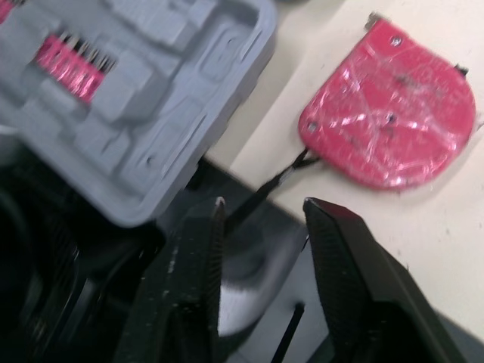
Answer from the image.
What's the grasp width for the tape measure, in mm?
=> Probably around 60 millimeters.
